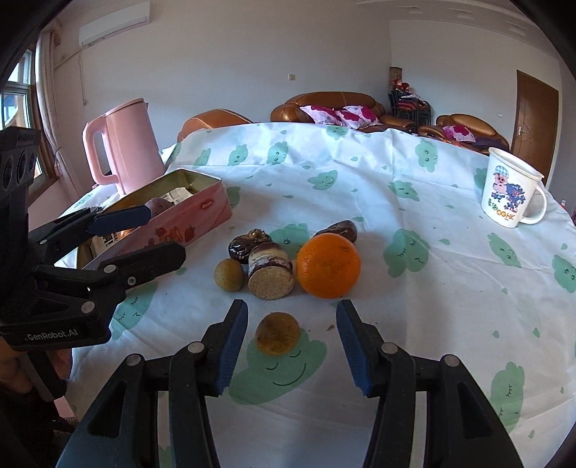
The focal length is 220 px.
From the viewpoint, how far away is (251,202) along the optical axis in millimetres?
286

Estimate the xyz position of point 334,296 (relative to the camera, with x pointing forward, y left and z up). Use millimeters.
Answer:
(151, -30, -34)

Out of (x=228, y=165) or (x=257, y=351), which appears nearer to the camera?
(x=257, y=351)

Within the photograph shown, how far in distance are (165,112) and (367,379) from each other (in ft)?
8.572

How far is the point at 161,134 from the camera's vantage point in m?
1.840

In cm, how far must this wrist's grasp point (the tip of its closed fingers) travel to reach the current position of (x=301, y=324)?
2.6

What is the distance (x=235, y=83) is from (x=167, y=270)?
2.749 metres

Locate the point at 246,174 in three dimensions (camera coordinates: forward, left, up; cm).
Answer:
(37.1, 7.8, 13.0)

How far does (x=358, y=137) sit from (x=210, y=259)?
1.065 feet

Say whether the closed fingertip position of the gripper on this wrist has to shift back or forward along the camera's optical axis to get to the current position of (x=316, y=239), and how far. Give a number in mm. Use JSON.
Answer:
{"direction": "forward", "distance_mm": 30}

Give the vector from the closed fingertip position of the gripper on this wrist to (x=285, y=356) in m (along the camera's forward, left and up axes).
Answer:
(0.001, 0.005, -0.033)

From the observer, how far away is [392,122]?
106.72 inches

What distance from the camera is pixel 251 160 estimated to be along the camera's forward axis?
1.379 ft

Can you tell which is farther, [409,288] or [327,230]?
[327,230]

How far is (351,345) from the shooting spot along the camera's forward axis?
0.284ft

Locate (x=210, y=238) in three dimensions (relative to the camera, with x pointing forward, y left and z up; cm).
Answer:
(23.7, 9.1, 1.1)

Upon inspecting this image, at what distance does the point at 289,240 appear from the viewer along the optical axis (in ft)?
0.719

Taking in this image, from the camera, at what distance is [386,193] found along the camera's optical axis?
0.265m

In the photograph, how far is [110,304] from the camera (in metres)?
0.072

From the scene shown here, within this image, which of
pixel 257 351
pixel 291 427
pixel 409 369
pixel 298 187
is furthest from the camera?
pixel 298 187

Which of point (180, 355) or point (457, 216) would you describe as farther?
point (457, 216)

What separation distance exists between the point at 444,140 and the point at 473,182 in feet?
9.665

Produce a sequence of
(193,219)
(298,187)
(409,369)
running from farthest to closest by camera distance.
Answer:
(298,187) > (193,219) > (409,369)

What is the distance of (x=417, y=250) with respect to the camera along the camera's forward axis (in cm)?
18.1

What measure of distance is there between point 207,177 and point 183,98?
2.370 m

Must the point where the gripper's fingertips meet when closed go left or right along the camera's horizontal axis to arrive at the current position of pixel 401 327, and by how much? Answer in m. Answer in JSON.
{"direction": "right", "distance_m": 0.077}
